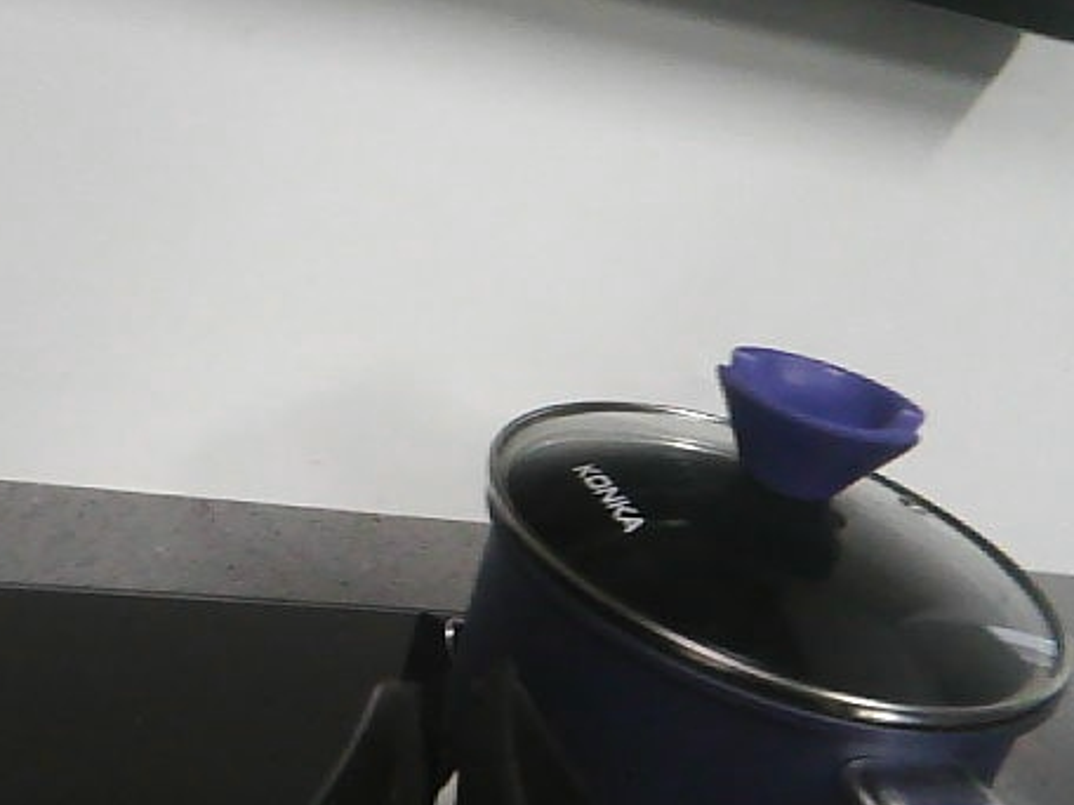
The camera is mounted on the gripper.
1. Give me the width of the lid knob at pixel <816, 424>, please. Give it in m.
About 0.044 meters across.
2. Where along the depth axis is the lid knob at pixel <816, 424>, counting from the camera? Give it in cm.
It's 29.3 centimeters away.
